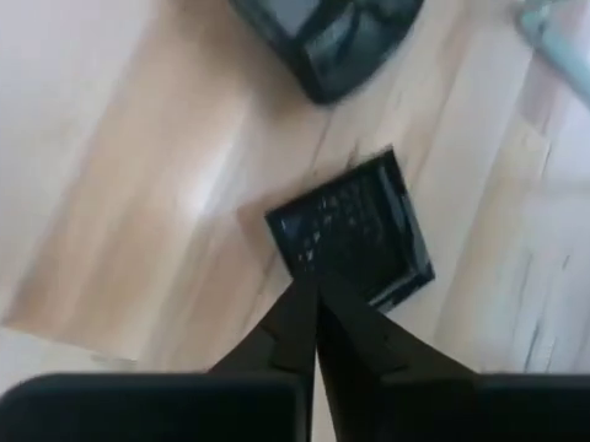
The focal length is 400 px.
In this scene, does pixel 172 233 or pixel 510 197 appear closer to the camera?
pixel 172 233

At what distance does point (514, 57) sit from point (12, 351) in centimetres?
26.0

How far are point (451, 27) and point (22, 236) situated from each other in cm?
20.2

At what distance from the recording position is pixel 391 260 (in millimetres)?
180

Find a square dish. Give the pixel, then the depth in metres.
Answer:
[352, 241], 0.170 metres

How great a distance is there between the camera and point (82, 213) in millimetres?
127

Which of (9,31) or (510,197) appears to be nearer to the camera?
(9,31)

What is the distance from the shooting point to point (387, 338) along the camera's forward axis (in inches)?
2.75

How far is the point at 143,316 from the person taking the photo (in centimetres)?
13.7

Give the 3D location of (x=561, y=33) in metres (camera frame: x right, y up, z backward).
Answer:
(0.150, 0.106, -0.232)

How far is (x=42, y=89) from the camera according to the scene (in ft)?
0.39

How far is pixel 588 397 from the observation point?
3.6cm

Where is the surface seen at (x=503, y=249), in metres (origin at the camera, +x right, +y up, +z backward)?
(0.113, -0.016, -0.221)

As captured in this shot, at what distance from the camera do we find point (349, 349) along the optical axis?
72mm

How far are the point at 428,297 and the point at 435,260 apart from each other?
0.72 inches

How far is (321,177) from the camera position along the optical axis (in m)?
0.17

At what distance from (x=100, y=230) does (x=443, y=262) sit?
0.512 ft

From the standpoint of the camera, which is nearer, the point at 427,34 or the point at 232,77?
the point at 232,77
